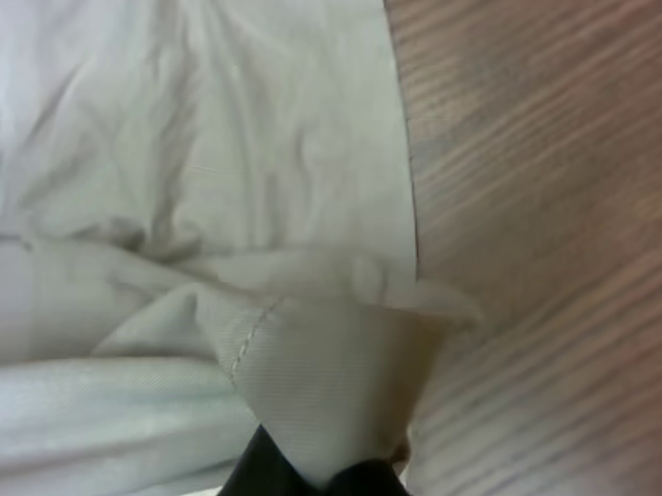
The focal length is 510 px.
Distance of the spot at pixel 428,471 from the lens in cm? 24.8 centimeters.
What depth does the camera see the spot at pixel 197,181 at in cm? 25.6 centimeters.
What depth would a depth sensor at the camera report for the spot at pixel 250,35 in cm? 25.2 centimeters.
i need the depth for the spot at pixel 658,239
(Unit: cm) 22.6 centimeters.
